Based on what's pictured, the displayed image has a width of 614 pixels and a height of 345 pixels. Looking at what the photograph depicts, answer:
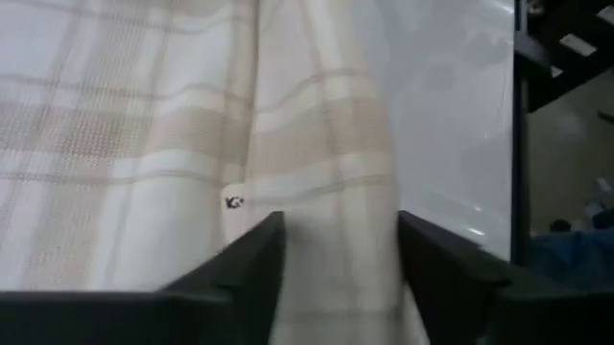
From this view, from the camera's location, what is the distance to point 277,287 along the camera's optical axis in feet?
0.312

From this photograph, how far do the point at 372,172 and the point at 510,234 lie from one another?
4.49 inches

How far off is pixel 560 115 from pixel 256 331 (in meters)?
1.780

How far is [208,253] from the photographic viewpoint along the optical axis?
117mm

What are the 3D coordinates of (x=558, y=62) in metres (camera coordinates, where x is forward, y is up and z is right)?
(0.428, 0.158, 0.347)

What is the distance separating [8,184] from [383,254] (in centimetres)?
13.4

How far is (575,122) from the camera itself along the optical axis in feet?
4.602

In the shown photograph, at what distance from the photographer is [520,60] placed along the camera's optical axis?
243 mm

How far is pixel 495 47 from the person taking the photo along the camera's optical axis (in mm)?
233

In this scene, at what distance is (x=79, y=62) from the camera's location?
0.136 metres

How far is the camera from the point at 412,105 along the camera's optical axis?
0.602 ft

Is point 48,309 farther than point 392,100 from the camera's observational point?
No

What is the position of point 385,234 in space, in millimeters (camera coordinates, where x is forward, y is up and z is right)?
(99, -19, 24)

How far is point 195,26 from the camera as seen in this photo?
0.513ft

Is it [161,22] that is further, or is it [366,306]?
[161,22]

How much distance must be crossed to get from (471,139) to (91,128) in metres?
0.197

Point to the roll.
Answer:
(331, 192)
